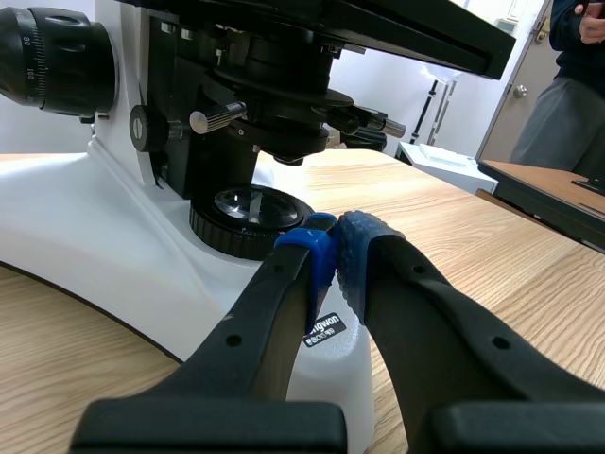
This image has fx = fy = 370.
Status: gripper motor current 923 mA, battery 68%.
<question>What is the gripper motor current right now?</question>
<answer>The gripper motor current is 923 mA.</answer>
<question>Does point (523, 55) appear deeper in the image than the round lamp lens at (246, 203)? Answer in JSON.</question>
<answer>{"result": true}</answer>
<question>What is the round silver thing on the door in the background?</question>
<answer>A door knob.</answer>
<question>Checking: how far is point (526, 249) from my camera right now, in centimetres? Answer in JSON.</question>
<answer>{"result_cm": 46.9}</answer>
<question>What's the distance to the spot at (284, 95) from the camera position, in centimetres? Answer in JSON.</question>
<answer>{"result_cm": 14.6}</answer>
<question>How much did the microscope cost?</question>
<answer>Can't tell from the photo.</answer>
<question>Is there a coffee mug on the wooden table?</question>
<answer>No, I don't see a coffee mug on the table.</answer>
